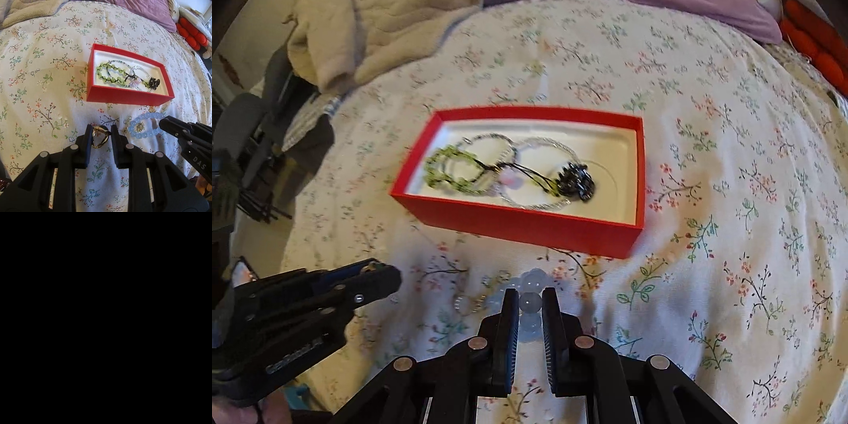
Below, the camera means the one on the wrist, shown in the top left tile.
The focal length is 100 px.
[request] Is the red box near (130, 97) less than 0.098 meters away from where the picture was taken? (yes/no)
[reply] no
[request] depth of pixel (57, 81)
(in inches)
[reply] 6.7 inches
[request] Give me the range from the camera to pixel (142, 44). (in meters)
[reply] 0.296 meters
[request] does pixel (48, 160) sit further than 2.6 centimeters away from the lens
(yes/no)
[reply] yes
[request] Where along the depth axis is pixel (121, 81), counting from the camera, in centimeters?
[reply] 16.1 centimeters
